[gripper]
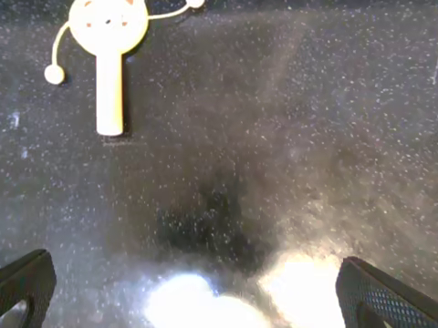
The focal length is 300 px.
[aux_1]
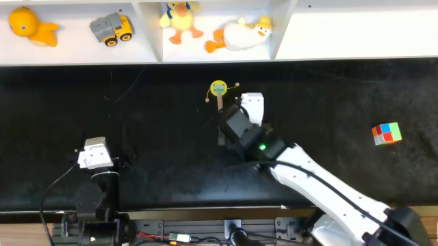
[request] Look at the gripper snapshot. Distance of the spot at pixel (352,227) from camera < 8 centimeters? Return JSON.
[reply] {"value": false}
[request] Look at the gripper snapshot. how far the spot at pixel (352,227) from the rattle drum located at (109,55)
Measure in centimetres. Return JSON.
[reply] {"value_cm": 18.1}
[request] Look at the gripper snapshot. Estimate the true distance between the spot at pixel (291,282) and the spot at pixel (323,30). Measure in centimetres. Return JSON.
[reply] {"value_cm": 15.7}
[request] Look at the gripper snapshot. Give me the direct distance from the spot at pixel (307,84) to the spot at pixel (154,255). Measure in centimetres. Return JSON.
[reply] {"value_cm": 14.3}
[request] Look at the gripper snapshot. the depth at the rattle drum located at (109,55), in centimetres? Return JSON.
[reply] {"value_cm": 18.0}
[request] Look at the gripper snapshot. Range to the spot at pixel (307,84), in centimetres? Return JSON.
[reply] {"value_cm": 19.1}
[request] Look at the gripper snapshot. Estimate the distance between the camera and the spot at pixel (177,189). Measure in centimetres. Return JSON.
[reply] {"value_cm": 18.5}
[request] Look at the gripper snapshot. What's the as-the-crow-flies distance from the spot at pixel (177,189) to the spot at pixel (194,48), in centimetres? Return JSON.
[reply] {"value_cm": 9.1}
